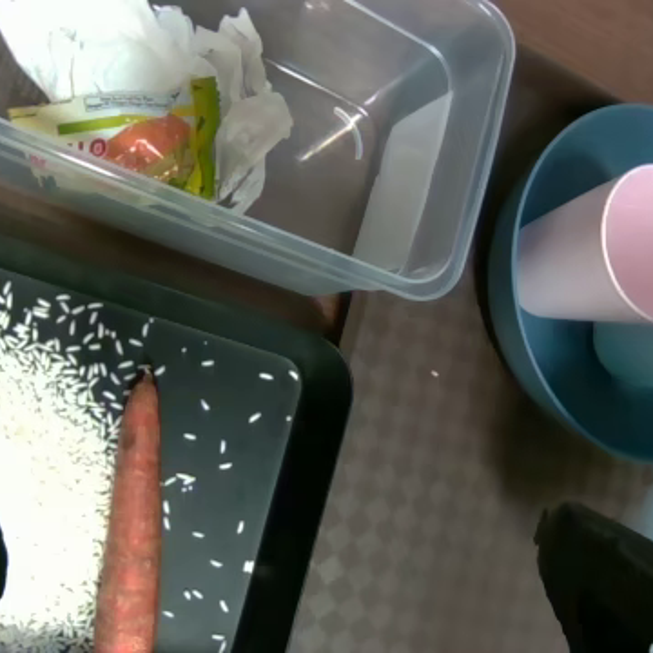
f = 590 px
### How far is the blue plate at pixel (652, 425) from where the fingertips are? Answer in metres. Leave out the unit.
0.34

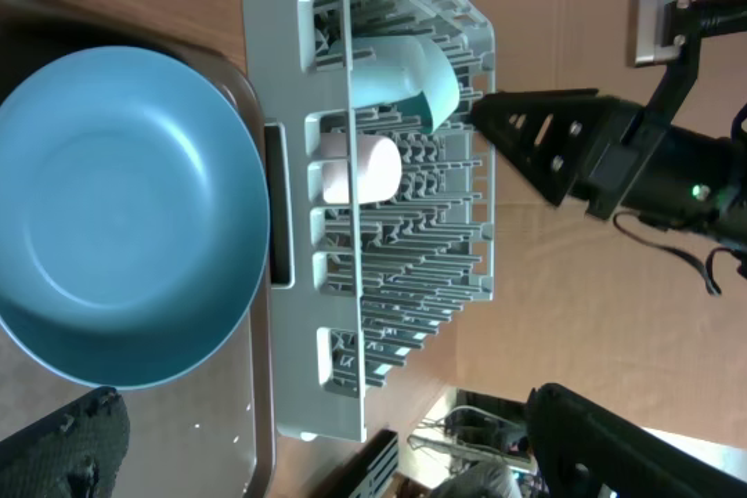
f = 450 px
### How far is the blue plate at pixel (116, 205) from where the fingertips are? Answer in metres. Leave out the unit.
0.26

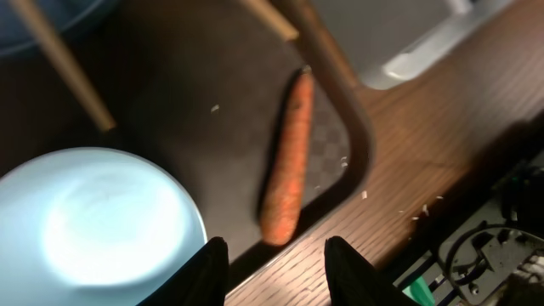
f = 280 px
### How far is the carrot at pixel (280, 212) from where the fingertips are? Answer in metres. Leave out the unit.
0.10

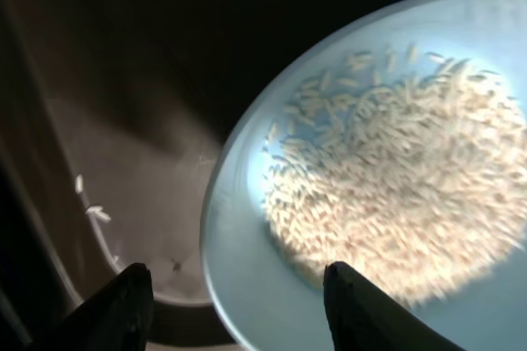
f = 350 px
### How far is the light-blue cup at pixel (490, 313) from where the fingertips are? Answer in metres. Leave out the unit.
0.09

